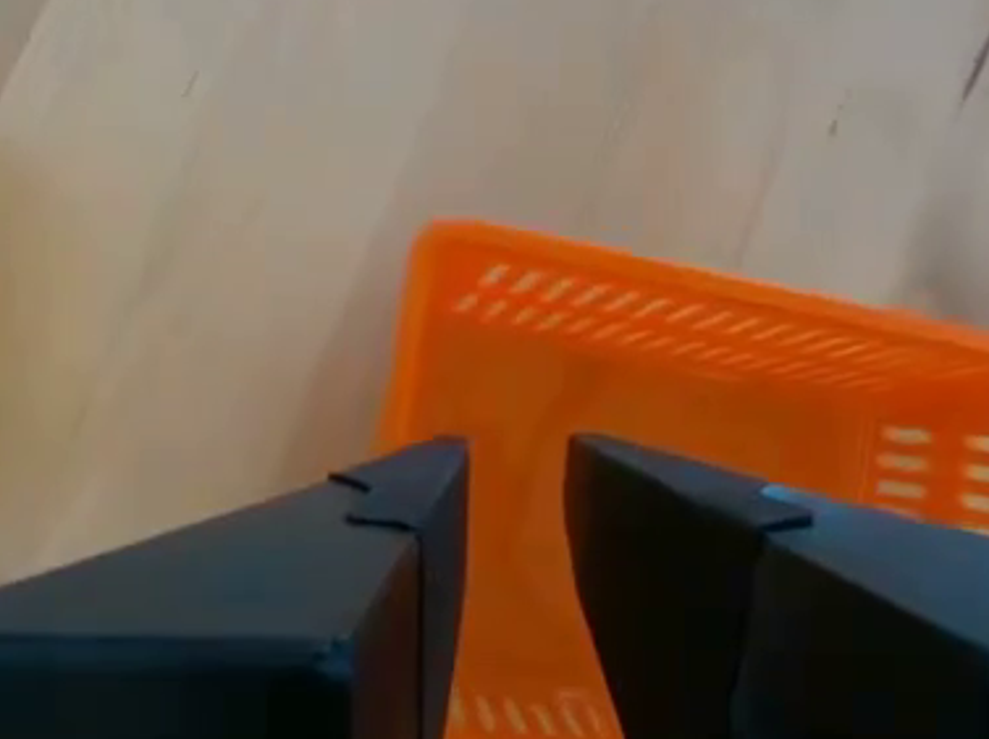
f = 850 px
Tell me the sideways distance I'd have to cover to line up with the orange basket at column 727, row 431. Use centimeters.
Just about 6 cm right.
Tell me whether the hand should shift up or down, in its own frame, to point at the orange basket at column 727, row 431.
You'd move down.
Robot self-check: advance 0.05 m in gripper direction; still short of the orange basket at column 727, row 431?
yes
